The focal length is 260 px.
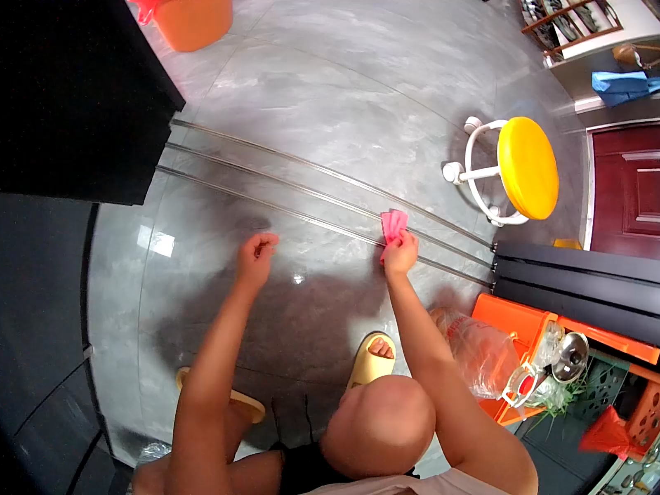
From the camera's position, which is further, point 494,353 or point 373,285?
point 373,285

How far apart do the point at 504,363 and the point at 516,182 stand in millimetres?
385

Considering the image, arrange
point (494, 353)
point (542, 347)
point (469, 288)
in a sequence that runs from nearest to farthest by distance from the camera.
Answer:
point (494, 353) → point (542, 347) → point (469, 288)

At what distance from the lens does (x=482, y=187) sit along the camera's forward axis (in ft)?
2.146

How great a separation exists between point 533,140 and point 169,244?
87.1cm

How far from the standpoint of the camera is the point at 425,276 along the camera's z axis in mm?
635

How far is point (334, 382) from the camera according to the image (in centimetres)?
59.6

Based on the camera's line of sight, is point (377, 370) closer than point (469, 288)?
Yes

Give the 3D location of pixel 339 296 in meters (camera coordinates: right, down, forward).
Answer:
(0.023, 0.116, 0.593)

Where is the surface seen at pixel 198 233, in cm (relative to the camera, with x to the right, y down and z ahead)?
(-28.7, -3.1, 50.1)

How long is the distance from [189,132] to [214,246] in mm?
272

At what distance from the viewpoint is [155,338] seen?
0.486m

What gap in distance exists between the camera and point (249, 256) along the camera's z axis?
411mm

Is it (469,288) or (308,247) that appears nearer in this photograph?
(308,247)

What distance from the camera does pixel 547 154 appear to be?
425 millimetres

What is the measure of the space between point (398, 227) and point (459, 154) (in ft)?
1.011

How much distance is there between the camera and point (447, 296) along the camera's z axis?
25.81 inches

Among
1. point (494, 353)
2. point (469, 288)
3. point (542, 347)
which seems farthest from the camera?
point (469, 288)

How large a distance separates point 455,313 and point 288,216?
1.537 feet

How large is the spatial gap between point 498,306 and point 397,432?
0.615 metres

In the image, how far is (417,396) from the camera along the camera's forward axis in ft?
0.804

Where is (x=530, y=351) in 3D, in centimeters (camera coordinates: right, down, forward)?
(48.0, 25.4, 43.1)

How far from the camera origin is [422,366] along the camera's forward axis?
14.62 inches
